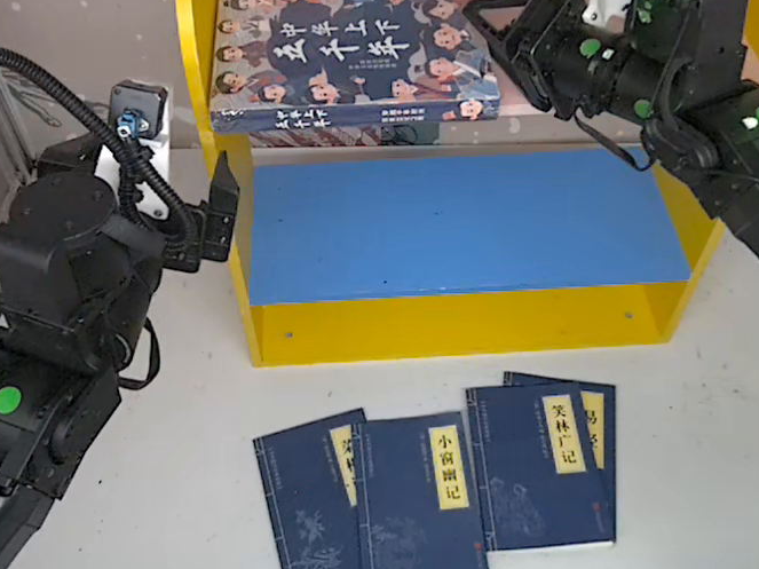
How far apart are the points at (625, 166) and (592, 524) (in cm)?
41.8
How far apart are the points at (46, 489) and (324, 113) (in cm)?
34.6
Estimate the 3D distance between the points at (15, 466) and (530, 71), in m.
0.44
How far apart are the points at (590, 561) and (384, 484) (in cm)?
22.3
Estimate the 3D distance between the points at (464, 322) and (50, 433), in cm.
64.7
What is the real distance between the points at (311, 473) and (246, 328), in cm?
17.7
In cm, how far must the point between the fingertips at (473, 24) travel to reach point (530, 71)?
10.0
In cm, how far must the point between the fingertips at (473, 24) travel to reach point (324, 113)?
15.5
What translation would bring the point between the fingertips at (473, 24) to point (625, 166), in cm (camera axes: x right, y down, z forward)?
10.5, 12.7, -8.2
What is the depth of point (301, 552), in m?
0.86
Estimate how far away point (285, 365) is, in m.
0.99
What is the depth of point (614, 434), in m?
0.93
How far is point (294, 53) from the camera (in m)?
0.71
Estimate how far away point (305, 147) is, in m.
1.26
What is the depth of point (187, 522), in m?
0.88
